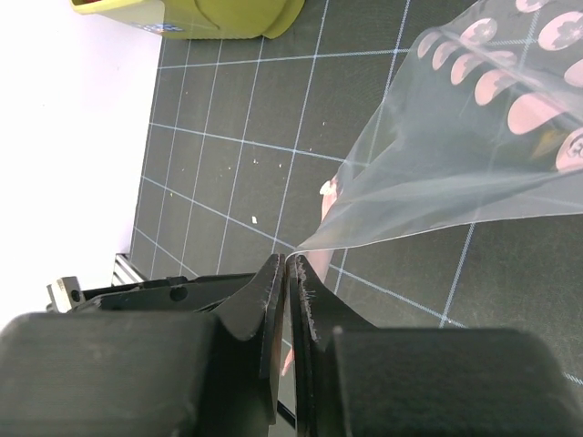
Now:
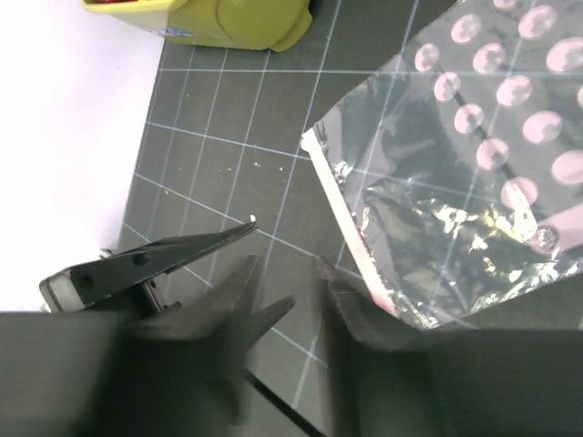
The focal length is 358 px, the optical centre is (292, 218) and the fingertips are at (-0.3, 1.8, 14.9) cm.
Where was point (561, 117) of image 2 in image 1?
out of view
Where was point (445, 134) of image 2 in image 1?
[460, 114]
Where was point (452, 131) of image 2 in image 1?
[469, 107]
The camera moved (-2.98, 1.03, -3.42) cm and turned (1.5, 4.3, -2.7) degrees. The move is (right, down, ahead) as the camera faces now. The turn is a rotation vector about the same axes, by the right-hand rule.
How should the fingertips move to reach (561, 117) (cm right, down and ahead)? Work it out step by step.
Match in image 1: out of view, so can't triangulate
Depth by eye ≈ 27.5 cm
Right of the camera ≈ 21.0 cm
Down from the camera ≈ -7.8 cm
Offset = (right, down, depth) − fingertips = (21.0, -7.8, 27.5) − (-0.3, 1.8, 14.9) = (21.3, -9.6, 12.6) cm
Between the fingers? no
